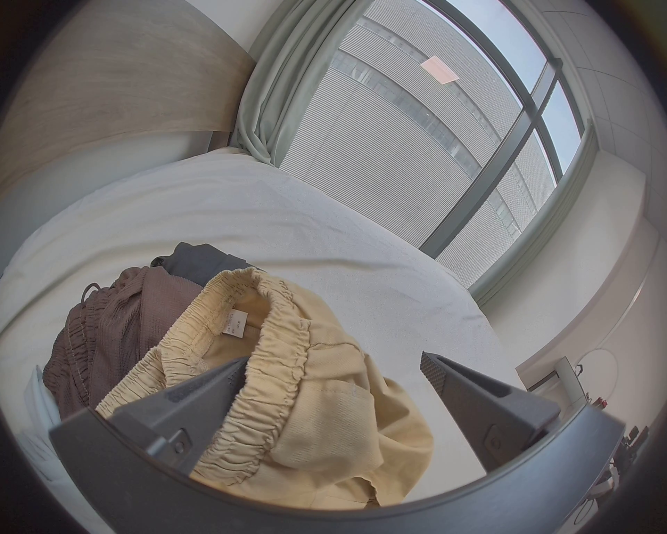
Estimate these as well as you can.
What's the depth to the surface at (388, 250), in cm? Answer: 82 centimetres
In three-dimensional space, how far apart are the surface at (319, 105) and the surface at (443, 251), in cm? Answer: 138 centimetres
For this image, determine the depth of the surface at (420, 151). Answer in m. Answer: 0.99 metres
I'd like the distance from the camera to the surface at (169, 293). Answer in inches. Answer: 6 inches
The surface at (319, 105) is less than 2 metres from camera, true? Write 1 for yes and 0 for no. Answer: 1
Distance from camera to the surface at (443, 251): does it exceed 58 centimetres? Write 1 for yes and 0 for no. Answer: 1
